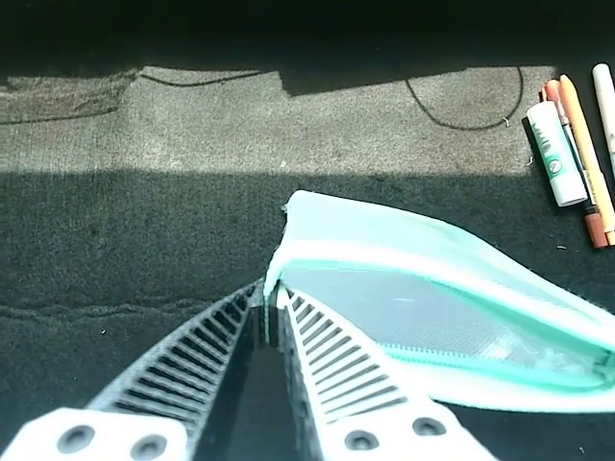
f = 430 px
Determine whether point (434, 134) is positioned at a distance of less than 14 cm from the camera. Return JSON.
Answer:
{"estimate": false}
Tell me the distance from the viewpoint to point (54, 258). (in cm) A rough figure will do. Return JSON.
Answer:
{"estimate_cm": 31}
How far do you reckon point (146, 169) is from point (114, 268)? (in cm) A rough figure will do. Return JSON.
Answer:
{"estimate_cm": 8}
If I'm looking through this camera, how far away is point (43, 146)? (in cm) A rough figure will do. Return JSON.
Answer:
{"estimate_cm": 34}
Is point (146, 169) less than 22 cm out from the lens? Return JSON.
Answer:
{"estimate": false}
